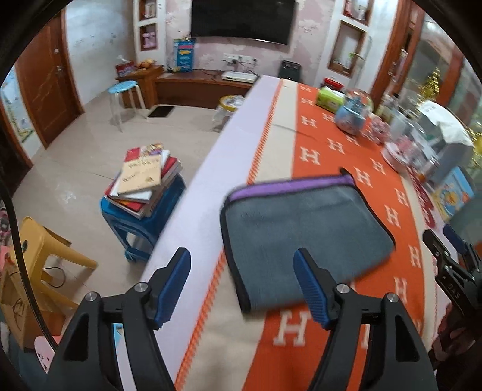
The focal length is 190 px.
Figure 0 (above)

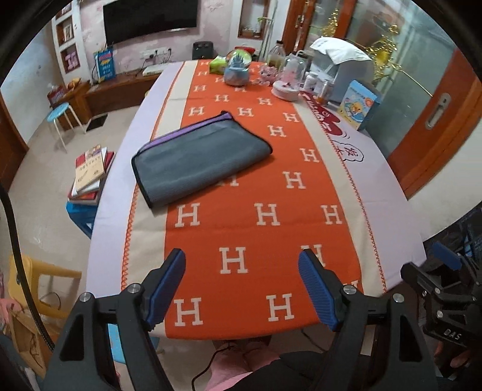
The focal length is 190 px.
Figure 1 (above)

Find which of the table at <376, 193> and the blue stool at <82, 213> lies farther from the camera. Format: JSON {"value": "blue stool"}
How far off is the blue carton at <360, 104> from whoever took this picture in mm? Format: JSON {"value_mm": 508}
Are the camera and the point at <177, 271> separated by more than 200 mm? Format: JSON {"value": false}
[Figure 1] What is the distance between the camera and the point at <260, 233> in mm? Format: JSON {"value_mm": 331}
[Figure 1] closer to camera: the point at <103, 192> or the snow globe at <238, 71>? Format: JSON {"value": "point at <103, 192>"}
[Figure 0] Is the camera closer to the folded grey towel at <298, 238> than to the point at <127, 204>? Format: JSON {"value": true}
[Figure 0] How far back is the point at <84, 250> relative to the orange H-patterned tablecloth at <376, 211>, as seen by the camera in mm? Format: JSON {"value_mm": 556}
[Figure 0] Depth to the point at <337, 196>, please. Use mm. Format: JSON {"value_mm": 313}
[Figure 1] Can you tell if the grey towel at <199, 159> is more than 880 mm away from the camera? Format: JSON {"value": false}
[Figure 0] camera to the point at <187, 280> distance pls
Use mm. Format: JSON {"value_mm": 221}
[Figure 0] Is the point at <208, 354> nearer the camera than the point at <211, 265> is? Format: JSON {"value": true}
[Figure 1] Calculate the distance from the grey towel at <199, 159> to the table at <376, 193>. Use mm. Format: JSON {"value_mm": 487}
